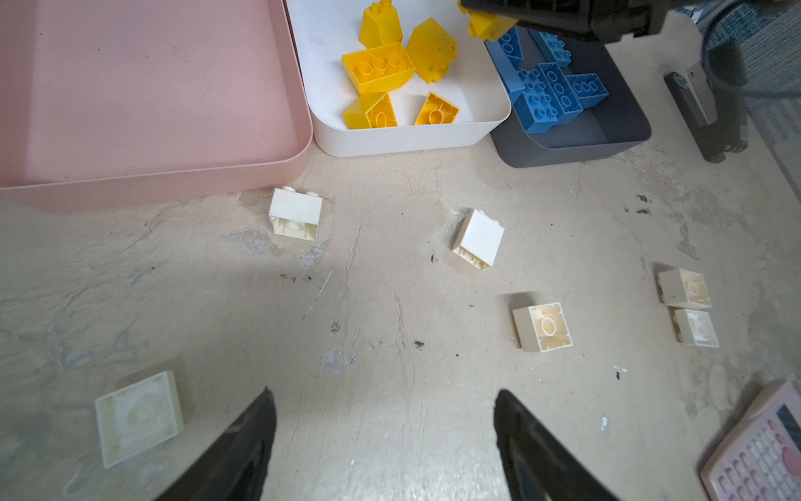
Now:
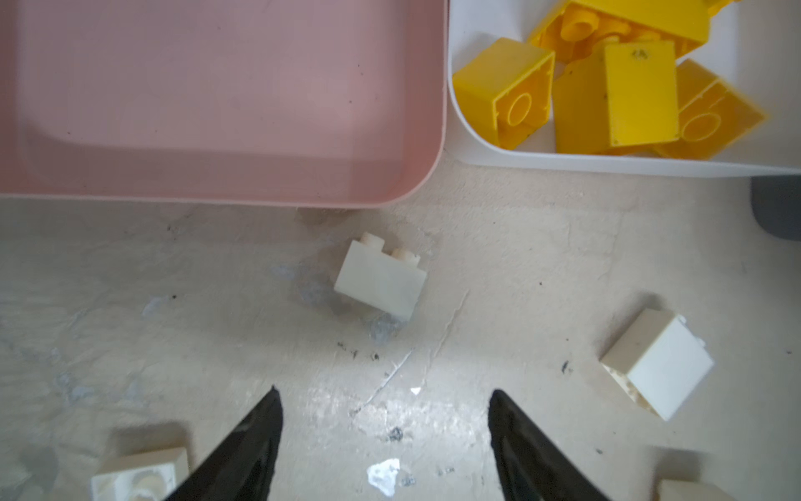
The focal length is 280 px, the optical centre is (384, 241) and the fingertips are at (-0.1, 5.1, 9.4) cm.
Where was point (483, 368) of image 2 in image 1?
[382, 270]
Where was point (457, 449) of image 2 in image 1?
[380, 327]
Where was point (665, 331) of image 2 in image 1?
[472, 217]
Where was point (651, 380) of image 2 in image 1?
[474, 243]
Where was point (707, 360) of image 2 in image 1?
[501, 228]
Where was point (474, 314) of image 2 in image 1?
[367, 238]
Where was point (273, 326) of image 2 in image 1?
[231, 273]
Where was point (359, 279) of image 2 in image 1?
[284, 206]
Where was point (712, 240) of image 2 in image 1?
[487, 175]
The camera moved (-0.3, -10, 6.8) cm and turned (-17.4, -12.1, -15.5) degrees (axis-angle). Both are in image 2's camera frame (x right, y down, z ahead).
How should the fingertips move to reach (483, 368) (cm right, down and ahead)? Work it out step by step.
Match in image 1: (382, 270)
Lens distortion: small
Corrected for the turn = (382, 270) rotated by (17.4, 12.1, 15.5) degrees = (446, 191)
Disparity in y = 191 - 368 = -177 px
Pixels from centre = 191 - 241 = -50 px
Depth = (focal length * move down - pixels from centre * move ahead) / disparity = (280 * (-10) - (-50) * 6.8) / (-177) = (-2800 - (-340)) / (-177) = -2460 / (-177) = 13.9 cm
Right of the camera: about 4.9 cm
Down from the camera: about 5.9 cm
From the fingertips = (right, down, depth) - fingertips = (4.9, 5.9, 13.9) - (-0.1, 5.1, 9.4) = (5.0, 0.8, 4.5) cm
Would the fingertips close on that exact spot? no
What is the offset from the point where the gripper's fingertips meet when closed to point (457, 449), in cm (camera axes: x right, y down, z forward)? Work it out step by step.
Match in image 1: (380, 327)
Lens distortion: small
Corrected for the turn = (380, 327) rotated by (17.4, 12.1, 15.5) degrees = (427, 244)
Disparity in y = 244 - 449 = -205 px
Pixels from centre = 244 - 241 = 3 px
Depth = (focal length * move down - pixels from centre * move ahead) / disparity = (280 * (-10) - 3 * 6.8) / (-205) = (-2800 - 20.4) / (-205) = -2820.4 / (-205) = 13.8 cm
Right of the camera: about 3.6 cm
Down from the camera: about 9.6 cm
From the fingertips = (right, down, depth) - fingertips = (3.6, 9.6, 13.8) - (-0.1, 5.1, 9.4) = (3.7, 4.5, 4.4) cm
Would the fingertips close on that exact spot? no
